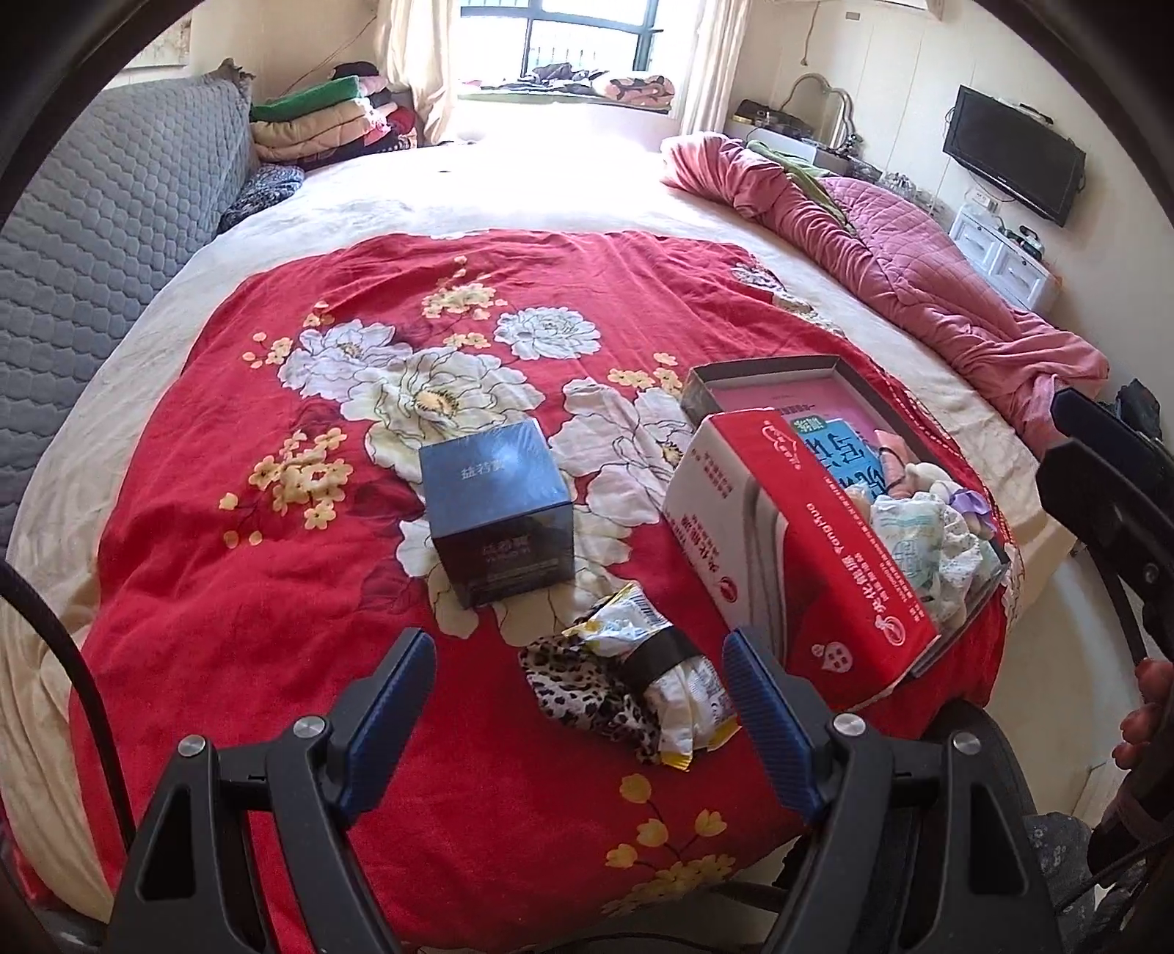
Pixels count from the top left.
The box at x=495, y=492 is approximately 72 mm in width.
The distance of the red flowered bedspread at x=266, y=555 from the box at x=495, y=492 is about 175 mm.
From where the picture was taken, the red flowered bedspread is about 251 mm away.
